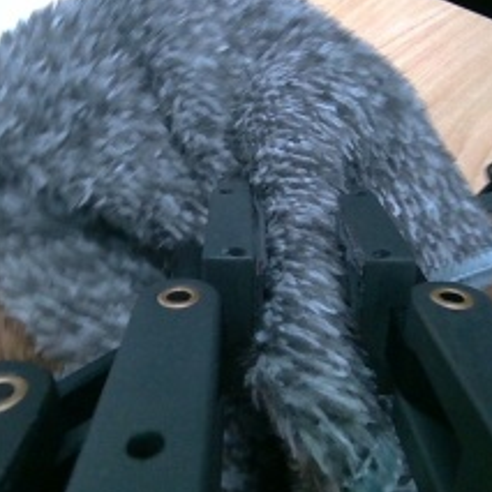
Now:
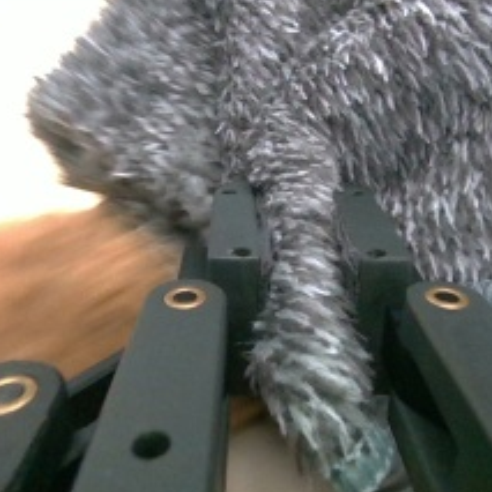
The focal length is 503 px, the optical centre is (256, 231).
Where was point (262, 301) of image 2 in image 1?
moved
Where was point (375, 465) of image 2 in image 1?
on the gripper
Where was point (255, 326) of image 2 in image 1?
moved
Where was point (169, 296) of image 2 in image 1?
on the gripper
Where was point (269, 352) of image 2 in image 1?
moved
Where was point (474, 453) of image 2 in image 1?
on the gripper
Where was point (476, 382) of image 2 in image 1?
on the gripper
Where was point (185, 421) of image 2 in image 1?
on the gripper
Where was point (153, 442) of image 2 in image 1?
on the gripper
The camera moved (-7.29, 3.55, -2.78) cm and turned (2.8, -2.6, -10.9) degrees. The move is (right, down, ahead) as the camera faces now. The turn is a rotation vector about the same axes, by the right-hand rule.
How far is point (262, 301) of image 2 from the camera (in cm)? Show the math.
Same point in image 1: it moved, so can't triangulate
Estimated depth ≈ 8.9 cm
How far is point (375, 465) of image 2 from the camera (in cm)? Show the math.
Same point in image 1: it moves with the camera, so can't triangulate
Estimated depth ≈ 7.8 cm
